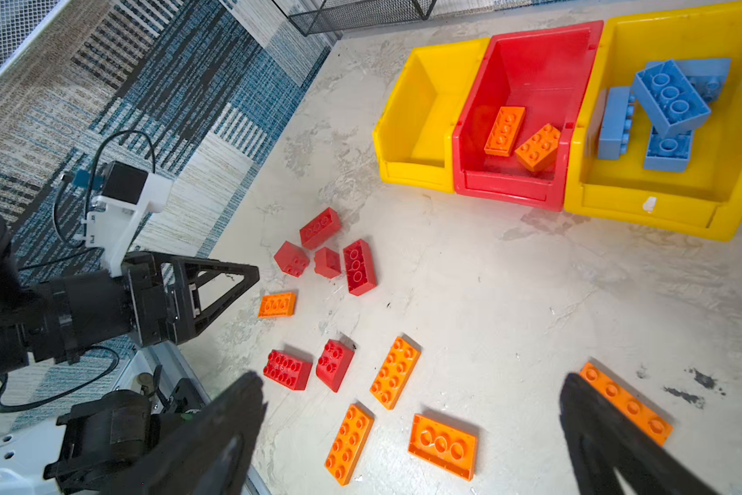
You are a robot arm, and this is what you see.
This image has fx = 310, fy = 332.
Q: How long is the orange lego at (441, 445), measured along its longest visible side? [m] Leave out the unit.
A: 0.064
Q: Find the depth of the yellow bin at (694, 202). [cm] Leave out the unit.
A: 23.8
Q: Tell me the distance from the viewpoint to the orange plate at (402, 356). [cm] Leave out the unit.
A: 34.0
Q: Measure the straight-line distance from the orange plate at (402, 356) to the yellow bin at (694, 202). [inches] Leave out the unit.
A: 11.7
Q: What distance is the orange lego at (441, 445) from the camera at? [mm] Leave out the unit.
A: 289
